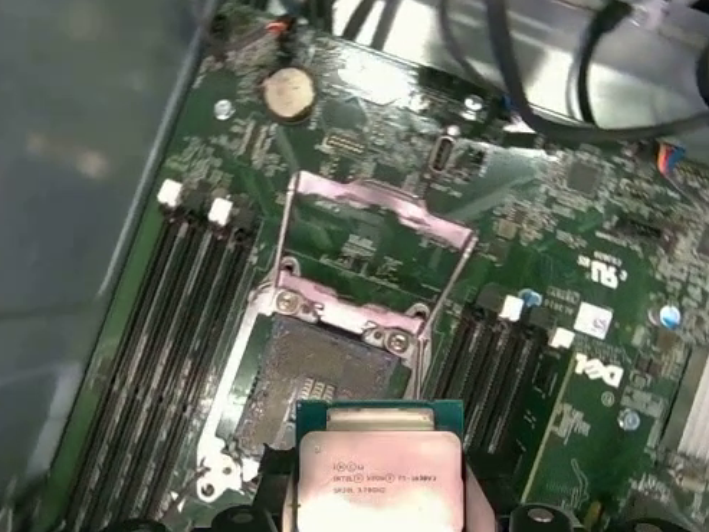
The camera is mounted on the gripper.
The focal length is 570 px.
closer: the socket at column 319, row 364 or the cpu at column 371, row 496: the cpu
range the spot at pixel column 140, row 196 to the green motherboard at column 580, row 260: 17.9 cm
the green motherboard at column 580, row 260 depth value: 23.1 cm
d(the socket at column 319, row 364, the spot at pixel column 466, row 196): 9.0 cm
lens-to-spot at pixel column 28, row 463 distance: 22.1 cm
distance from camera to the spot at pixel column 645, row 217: 23.1 cm
